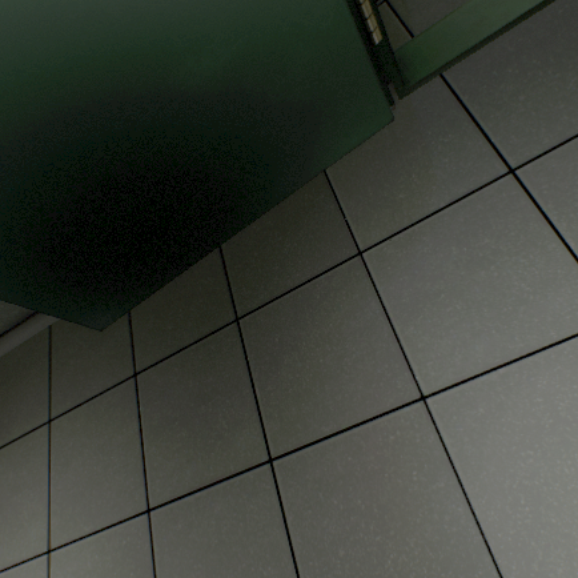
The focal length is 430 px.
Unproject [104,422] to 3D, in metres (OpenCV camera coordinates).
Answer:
(-0.72, 0.53, 1.69)

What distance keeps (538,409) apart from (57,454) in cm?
176

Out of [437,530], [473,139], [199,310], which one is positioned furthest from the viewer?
[199,310]

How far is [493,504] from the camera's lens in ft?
3.18

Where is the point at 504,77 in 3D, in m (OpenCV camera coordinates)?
(0.69, -0.67, 1.35)

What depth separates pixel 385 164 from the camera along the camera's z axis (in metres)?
1.46

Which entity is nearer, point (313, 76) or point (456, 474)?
point (456, 474)

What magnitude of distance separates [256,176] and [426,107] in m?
0.63

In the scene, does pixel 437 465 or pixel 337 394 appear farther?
pixel 337 394

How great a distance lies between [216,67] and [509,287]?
96 cm

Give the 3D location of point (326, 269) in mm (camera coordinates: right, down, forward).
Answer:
(130, -63, 1427)

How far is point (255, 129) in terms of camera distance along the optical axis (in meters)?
1.32

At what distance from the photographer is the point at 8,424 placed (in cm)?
199

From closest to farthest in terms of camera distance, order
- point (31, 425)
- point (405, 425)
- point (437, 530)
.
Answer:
point (437, 530)
point (405, 425)
point (31, 425)

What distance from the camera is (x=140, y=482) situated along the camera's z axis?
1.50 m

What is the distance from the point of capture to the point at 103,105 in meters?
1.11

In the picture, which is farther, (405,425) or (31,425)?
(31,425)

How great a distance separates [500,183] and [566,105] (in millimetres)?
287

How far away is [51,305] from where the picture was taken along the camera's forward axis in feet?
5.30

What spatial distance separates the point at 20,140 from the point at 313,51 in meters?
0.80

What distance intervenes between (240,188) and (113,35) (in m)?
0.58

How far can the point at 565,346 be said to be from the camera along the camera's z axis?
101cm

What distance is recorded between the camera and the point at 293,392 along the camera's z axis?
1.33 meters
